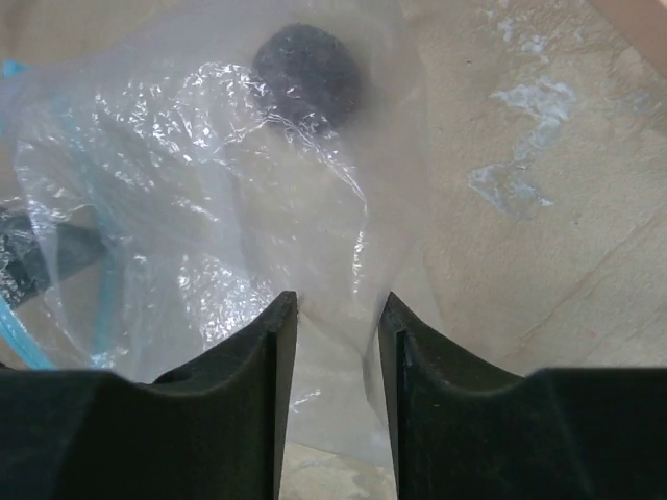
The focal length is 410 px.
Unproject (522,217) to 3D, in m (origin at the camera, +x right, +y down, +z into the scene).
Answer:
(0.082, -0.017, 0.183)

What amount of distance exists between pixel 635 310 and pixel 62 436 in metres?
0.199

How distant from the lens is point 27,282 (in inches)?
9.55

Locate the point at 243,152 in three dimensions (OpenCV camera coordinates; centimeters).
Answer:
(-5.3, -5.6, 22.4)

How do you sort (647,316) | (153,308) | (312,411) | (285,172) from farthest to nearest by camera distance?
1. (153,308)
2. (312,411)
3. (285,172)
4. (647,316)

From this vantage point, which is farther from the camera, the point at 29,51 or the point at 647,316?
the point at 29,51

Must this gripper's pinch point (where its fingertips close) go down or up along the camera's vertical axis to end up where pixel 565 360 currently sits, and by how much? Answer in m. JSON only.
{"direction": "down", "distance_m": 0.032}

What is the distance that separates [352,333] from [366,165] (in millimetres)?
87

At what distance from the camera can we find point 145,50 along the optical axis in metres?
0.247

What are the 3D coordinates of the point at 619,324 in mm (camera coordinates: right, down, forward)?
(118, 29, 171)

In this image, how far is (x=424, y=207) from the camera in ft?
0.663

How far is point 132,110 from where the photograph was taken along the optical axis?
0.240 meters

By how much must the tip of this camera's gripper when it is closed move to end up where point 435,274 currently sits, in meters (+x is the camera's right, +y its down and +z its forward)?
(0.048, -0.006, 0.055)

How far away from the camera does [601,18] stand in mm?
160

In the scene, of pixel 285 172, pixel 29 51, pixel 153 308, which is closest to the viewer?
pixel 285 172

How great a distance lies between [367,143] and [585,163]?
9.6 cm

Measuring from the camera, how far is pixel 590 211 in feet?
0.561

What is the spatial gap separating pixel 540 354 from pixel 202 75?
228mm

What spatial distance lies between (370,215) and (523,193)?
0.071 meters

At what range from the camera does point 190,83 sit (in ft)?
0.756

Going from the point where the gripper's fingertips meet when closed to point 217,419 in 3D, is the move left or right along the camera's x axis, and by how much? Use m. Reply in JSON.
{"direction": "left", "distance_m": 0.017}

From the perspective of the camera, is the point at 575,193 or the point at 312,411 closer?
the point at 575,193

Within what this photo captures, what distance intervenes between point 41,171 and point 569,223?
30.5 centimetres

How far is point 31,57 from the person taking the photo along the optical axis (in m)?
0.332

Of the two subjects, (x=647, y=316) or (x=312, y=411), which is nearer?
(x=647, y=316)

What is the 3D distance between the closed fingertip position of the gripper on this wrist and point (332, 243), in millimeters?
65

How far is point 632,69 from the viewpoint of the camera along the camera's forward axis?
158mm
